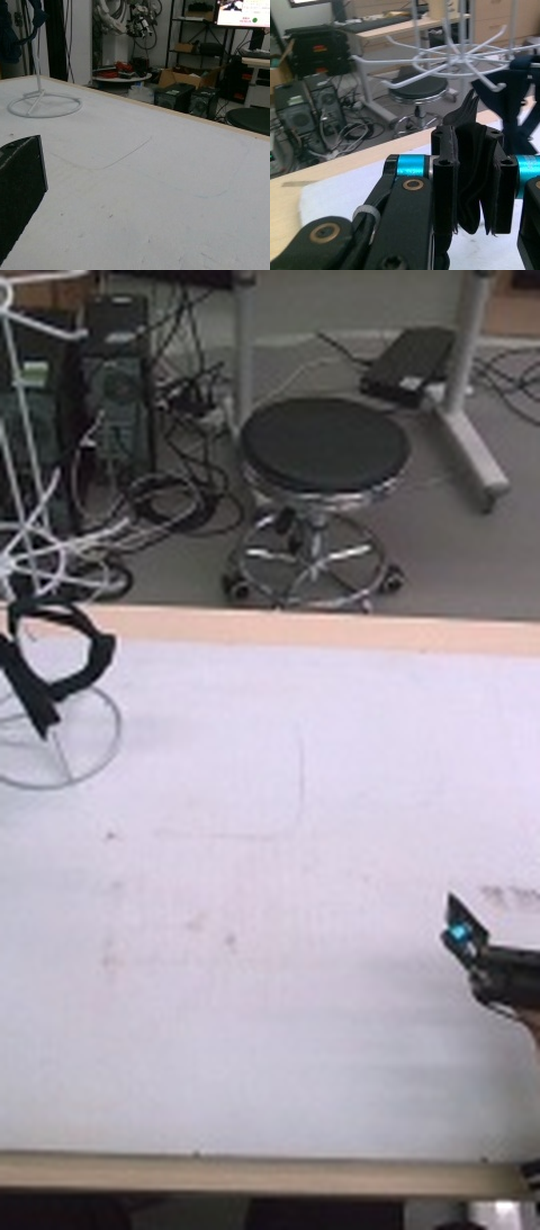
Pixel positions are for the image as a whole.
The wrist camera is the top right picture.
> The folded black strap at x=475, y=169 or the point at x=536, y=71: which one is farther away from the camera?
Looks like the point at x=536, y=71.
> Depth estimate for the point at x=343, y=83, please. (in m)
Maybe 2.52 m.
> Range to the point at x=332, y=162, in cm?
Somewhere near 49 cm.
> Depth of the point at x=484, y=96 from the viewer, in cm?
It's about 21 cm away.
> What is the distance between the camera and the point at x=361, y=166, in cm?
Close to 46 cm.
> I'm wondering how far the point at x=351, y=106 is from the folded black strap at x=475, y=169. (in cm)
Estimated: 199 cm.
